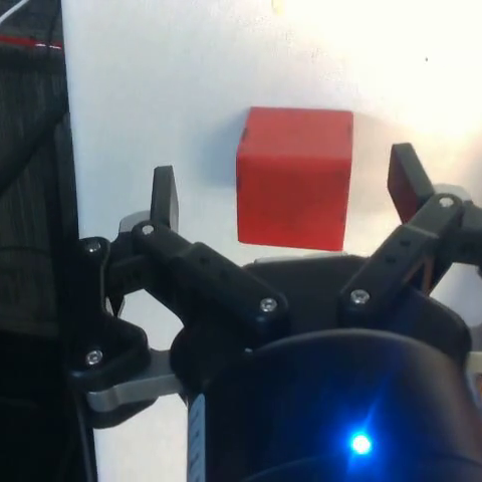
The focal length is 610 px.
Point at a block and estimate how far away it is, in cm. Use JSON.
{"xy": [294, 151], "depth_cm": 25.8}
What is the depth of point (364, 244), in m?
0.34
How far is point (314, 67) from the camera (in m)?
0.28
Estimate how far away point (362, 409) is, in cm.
10.6
